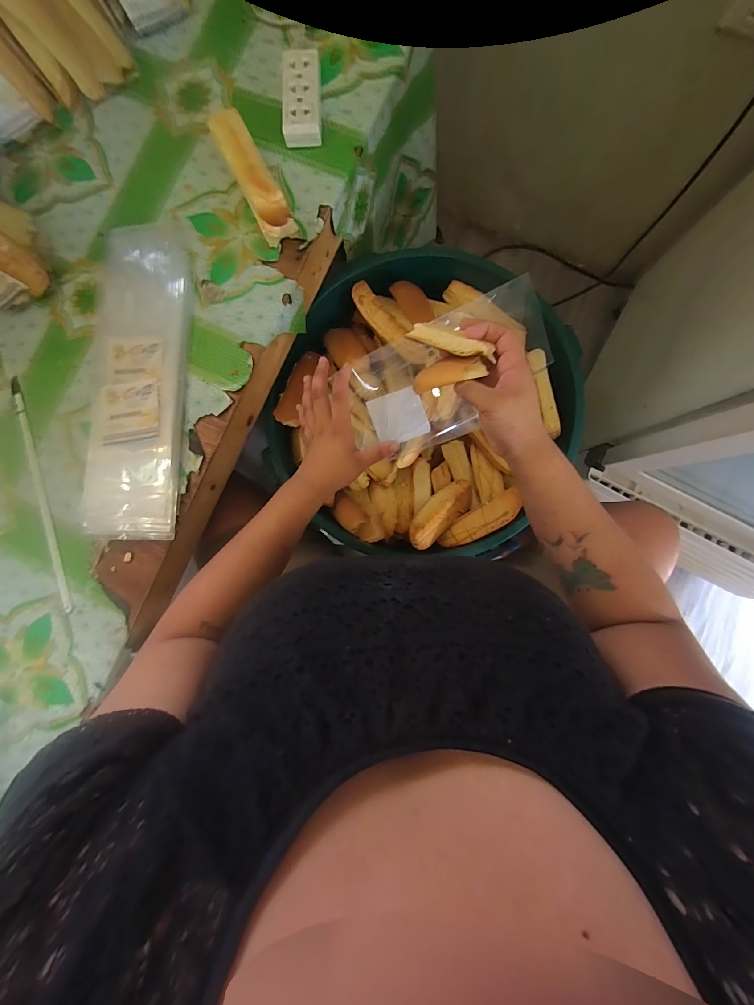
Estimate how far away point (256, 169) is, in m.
0.394
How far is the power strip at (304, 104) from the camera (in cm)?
43.1
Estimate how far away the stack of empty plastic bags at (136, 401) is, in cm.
42.3
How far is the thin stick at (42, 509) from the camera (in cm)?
43.5
